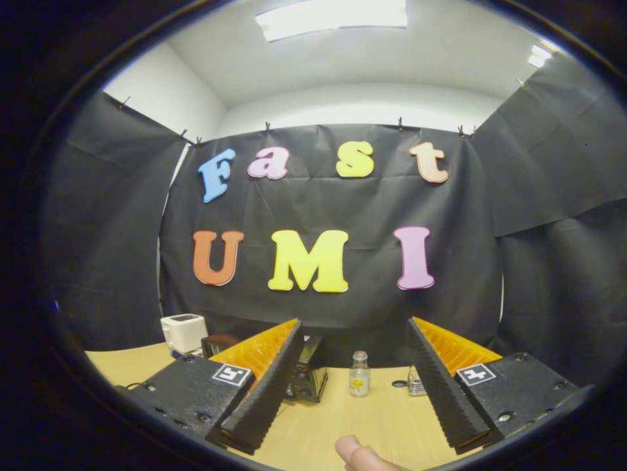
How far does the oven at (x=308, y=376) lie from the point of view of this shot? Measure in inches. 16.6 in.
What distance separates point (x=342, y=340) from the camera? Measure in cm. 80.4 cm.
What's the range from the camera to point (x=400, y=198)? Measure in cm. 92.6 cm.
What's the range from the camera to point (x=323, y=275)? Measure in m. 0.907 m.
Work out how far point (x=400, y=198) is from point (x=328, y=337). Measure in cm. 79.5 cm.
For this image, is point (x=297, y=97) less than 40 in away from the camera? No.
